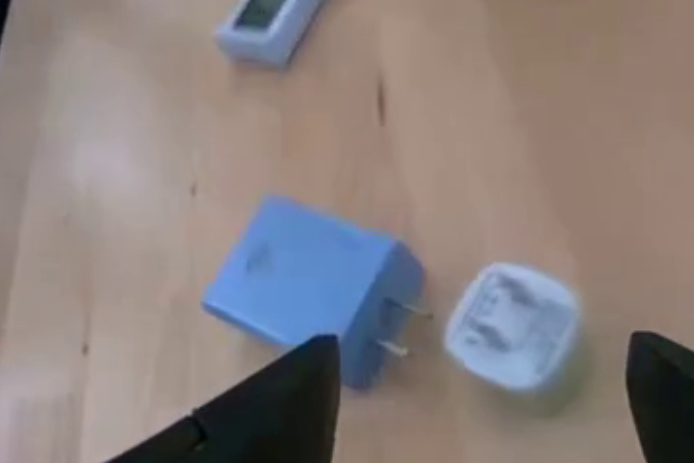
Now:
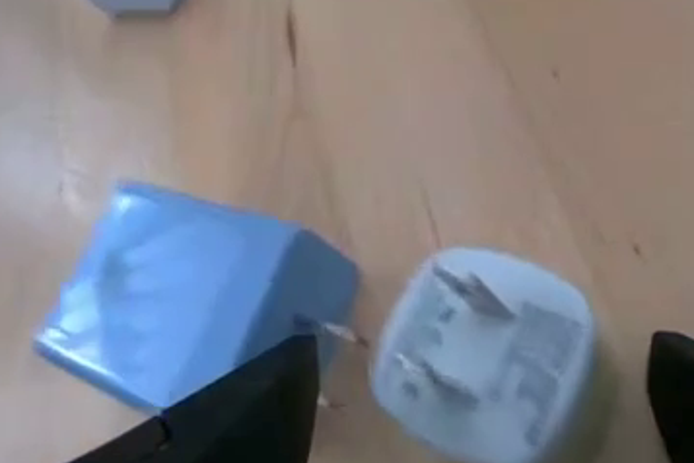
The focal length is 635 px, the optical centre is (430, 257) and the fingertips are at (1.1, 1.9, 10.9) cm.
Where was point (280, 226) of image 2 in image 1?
[382, 238]
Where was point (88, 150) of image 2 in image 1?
[218, 162]
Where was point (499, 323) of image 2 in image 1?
[526, 308]
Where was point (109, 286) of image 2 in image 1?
[255, 266]
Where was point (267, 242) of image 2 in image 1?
[374, 246]
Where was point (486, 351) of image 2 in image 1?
[517, 323]
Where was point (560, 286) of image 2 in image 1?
[564, 291]
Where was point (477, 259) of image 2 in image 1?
[516, 272]
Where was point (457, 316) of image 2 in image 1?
[501, 301]
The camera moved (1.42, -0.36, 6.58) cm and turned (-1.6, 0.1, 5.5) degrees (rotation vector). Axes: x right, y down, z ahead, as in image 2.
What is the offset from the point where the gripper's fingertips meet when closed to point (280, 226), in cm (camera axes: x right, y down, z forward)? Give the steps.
Same point in image 1: (382, 238)
Lens distortion: small
Without the rotation = (382, 238) rotated by (1.6, -0.1, -5.5) degrees = (378, 225)
Shift in x = 378 - 280 = 98 px
Pixels from centre = 378 - 430 = -52 px
Depth = (focal length · move right - pixels from centre · move ahead) / shift = (635 · 1.42 - (-52) · 6.58) / 98 = (901.7 - (-342.16)) / 98 = 1243.86 / 98 = 12.7 cm
Right of the camera = (x - centre x) · depth / focal length = (280 - 430) · 12.7 / 635 = -3.0 cm
Down from the camera = (y - centre y) · depth / focal length = (226 - 257) · 12.7 / 635 = -0.6 cm
Offset = (right, down, depth) - fingertips = (-3.0, -0.6, 12.7) - (1.1, 1.9, 10.9) = (-4.1, -2.5, 1.8) cm
Would closing now pinch that exact spot? no
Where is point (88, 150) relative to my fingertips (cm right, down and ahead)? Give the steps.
Same point in image 1: (218, 162)
Lens distortion: small
Without the rotation = (218, 162) rotated by (1.6, -0.1, -5.5) degrees = (207, 165)
Shift in x = 207 - 88 = 119 px
Pixels from centre = 207 - 430 = -223 px
Depth = (focal length · move right - pixels from centre · move ahead) / shift = (635 · 1.42 - (-223) · 6.58) / 119 = (901.7 - (-1467.34)) / 119 = 2369.04 / 119 = 19.9 cm
Right of the camera = (x - centre x) · depth / focal length = (88 - 430) · 19.9 / 635 = -10.7 cm
Down from the camera = (y - centre y) · depth / focal length = (150 - 257) · 19.9 / 635 = -3.4 cm
Offset = (right, down, depth) - fingertips = (-10.7, -3.4, 19.9) - (1.1, 1.9, 10.9) = (-11.8, -5.3, 9.0) cm
Would closing now pinch that exact spot? no
